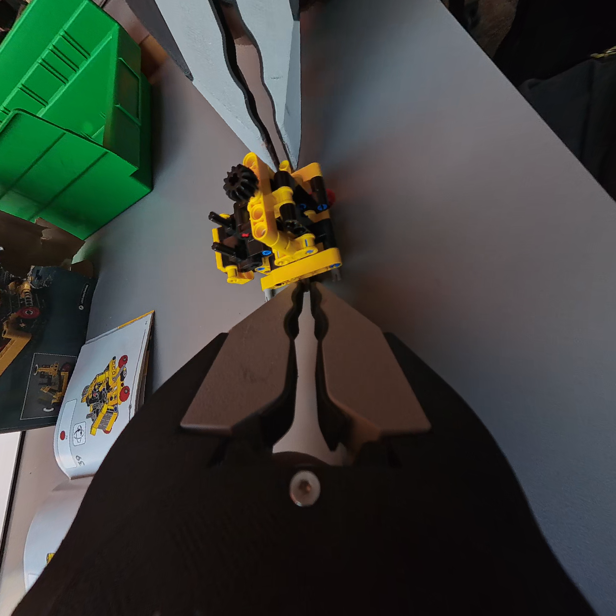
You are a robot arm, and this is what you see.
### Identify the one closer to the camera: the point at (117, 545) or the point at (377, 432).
Looking at the point at (117, 545) and the point at (377, 432), the camera sits closer to the point at (117, 545).

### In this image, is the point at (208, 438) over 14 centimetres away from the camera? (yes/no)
no

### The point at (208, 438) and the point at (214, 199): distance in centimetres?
The point at (208, 438) and the point at (214, 199) sit about 21.4 centimetres from each other.

